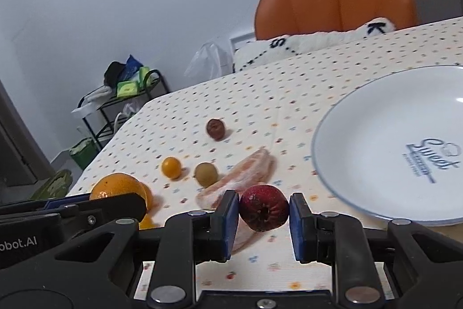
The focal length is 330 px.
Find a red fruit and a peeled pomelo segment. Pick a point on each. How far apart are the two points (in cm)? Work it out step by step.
Red fruit: at (262, 204), depth ≈ 13.2 cm
Peeled pomelo segment: at (252, 170), depth ≈ 30.5 cm
Difference across the image ≈ 1.7 cm
Depth difference = 30.5 − 13.2 = 17.3 cm
Total distance = √(difference across the image² + depth difference²) = √(1.7² + 17.3²) = 17.4 cm
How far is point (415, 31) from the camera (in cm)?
51.0
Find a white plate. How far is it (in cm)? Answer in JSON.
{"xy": [430, 146], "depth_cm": 26.4}
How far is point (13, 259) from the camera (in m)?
0.10
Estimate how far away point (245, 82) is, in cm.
56.5
